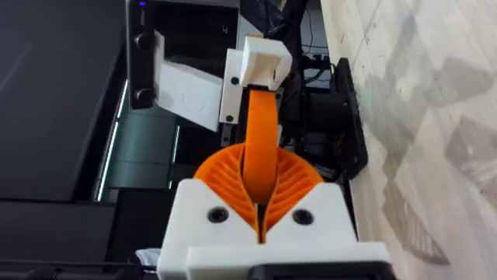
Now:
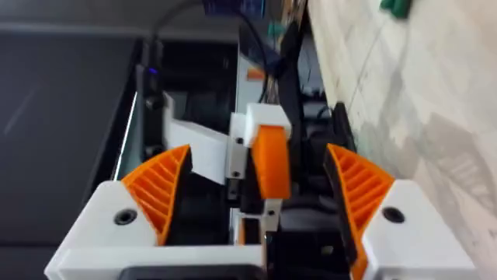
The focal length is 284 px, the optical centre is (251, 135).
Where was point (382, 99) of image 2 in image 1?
[391, 49]
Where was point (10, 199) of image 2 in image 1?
[3, 159]
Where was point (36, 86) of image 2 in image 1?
[25, 44]
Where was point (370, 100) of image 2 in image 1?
[377, 52]
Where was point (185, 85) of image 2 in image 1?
[181, 50]
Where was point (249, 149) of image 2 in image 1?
[244, 89]
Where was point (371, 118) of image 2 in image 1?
[377, 71]
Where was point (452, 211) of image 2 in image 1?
[459, 159]
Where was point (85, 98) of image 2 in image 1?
[77, 59]
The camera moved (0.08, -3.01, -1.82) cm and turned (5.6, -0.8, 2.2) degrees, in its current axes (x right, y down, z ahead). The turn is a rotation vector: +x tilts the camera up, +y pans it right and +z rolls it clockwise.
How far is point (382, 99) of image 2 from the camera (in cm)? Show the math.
In image 1: (391, 49)
Lens distortion: small
With the camera's turn undone = (391, 49) rotated by (-5.6, 0.8, -2.2) degrees = (390, 73)
Shift in y = 73 − 99 = -26 px
Pixels from centre = 73 − 135 = -62 px
Depth = (focal length × move down − pixels from centre × move ahead) ÷ shift = (284 × (-3.01) − (-62) × (-1.82)) ÷ (-26) = (-854.84 − 112.84) ÷ (-26) = -967.68 ÷ (-26) = 37.2 cm
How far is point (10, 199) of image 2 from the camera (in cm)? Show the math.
In image 1: (3, 159)
Lens distortion: small
With the camera's turn undone = (3, 159) rotated by (-5.6, 0.8, -2.2) degrees = (8, 196)
Shift in y = 196 − 199 = -3 px, too small to triangulate
Depth ≈ 230.8 cm
